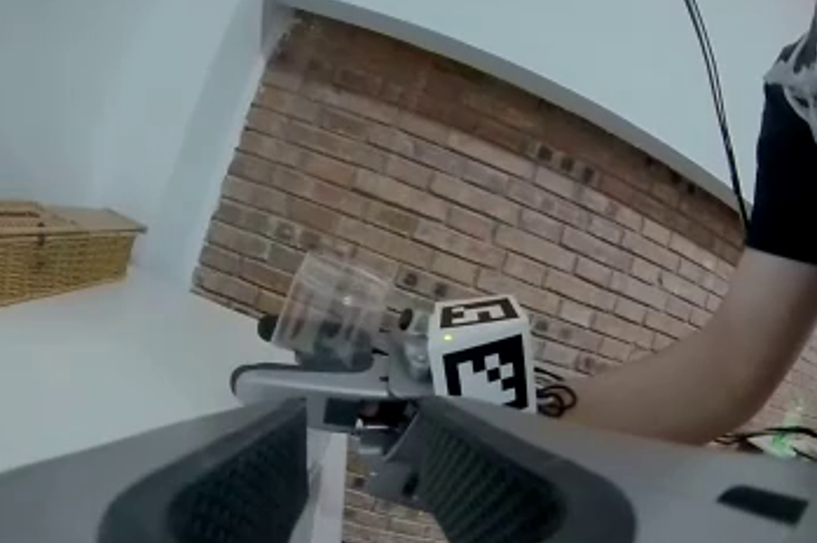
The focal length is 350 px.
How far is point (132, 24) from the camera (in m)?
0.509
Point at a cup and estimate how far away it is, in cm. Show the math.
Position in the image: (328, 312)
Opposite edges: (286, 298), (379, 331)
Size in the image = √((379 − 286)² + (331 − 298)²) = 99 px
Physical size ≈ 6.3 cm
Distance from the camera = focal length × physical size / size in the image = 350 × 6.3 / 99 = 22.3 cm
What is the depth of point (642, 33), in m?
0.637
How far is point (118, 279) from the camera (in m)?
0.533
